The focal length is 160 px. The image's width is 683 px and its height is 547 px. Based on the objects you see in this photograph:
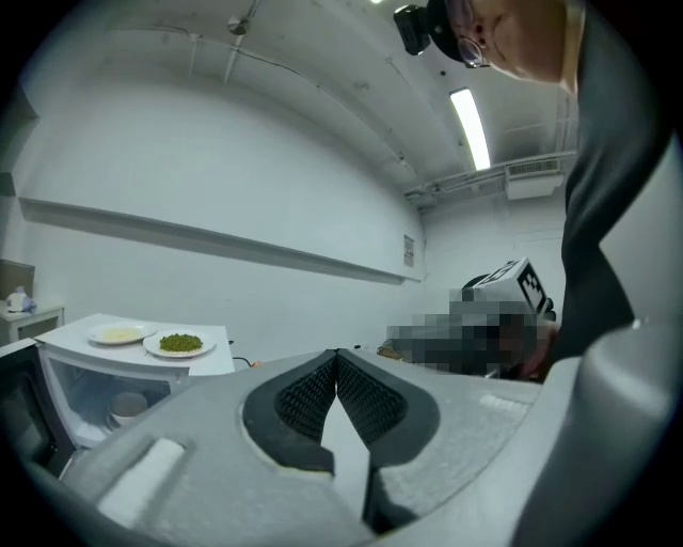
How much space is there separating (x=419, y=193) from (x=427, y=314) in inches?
95.26

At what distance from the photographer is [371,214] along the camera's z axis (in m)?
2.159

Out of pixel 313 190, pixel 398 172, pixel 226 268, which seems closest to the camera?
pixel 226 268

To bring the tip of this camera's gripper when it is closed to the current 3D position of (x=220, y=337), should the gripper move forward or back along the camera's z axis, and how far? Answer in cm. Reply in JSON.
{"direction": "forward", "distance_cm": 24.0}

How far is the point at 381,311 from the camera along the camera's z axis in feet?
8.041

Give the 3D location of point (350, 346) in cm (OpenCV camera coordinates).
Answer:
(14.2, 98.8, 202.1)

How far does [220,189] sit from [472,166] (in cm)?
334.3

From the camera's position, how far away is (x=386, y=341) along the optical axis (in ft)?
8.288

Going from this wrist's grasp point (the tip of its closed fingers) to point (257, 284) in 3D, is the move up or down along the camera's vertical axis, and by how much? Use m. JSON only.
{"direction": "down", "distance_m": 0.058}

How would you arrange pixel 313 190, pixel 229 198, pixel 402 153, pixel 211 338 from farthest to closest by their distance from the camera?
pixel 402 153 > pixel 313 190 > pixel 229 198 > pixel 211 338

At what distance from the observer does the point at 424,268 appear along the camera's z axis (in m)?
3.251

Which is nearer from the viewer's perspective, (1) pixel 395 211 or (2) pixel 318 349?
(2) pixel 318 349

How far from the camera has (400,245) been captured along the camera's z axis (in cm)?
264.3

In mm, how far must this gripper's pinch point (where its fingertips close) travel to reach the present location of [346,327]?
1975

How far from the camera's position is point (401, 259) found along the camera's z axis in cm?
264.1

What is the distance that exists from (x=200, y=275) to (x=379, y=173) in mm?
2737

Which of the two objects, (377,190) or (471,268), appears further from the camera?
(471,268)

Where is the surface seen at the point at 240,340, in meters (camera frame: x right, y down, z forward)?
(-0.844, 0.583, 1.194)

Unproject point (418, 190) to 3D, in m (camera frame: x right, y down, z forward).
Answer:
(1.492, -1.537, 2.690)

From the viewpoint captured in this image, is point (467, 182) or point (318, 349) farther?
point (467, 182)

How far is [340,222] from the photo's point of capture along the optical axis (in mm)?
1778

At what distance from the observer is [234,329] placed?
117.1cm

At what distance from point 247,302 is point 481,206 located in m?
4.068

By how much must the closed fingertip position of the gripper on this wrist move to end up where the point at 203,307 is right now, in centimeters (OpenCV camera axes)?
(-107.2, 22.1, 91.8)

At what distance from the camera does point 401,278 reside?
9.303 feet

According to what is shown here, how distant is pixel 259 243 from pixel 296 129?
1354 millimetres

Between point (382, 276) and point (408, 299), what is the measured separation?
969mm
